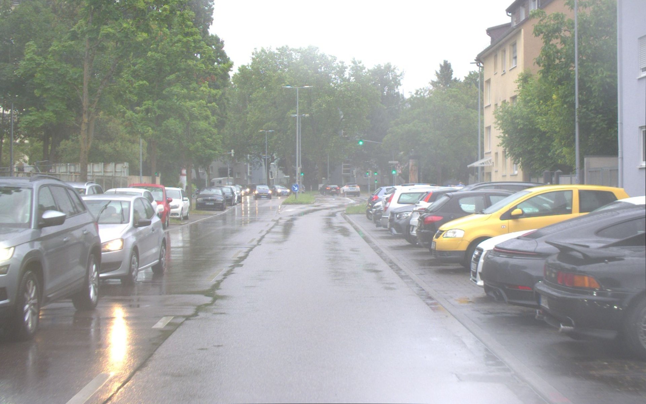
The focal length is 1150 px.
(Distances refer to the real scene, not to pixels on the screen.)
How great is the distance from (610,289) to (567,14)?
120ft

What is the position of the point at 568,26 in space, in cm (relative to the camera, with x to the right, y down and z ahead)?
(957, -657, 4452)

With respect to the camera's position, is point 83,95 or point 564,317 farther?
point 83,95

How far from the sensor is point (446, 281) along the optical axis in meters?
18.5

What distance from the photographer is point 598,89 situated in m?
43.2

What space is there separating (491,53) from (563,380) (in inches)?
2266

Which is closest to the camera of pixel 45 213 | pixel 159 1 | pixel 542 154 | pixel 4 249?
pixel 4 249

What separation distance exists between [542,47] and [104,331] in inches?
1712

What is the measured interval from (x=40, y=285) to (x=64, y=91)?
21688 mm

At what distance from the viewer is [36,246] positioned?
1147 centimetres

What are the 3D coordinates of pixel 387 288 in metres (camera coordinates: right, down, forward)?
(0.99, 1.35, 17.29)

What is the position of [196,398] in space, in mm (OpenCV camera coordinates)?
(-890, 1428, 8262)

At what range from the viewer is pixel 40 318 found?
11.6m

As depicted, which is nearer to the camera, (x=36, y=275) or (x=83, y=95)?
(x=36, y=275)

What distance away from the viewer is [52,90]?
32266mm

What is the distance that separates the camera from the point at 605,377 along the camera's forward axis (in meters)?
9.21

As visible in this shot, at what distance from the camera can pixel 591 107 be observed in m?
42.4

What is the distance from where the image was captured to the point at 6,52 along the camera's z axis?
3563 cm

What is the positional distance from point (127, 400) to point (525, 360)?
3766 millimetres

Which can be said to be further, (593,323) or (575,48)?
(575,48)

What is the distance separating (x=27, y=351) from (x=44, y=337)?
41 cm

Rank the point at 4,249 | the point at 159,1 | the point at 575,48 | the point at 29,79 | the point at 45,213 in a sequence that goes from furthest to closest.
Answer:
the point at 575,48, the point at 29,79, the point at 159,1, the point at 45,213, the point at 4,249

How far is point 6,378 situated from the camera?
902 centimetres
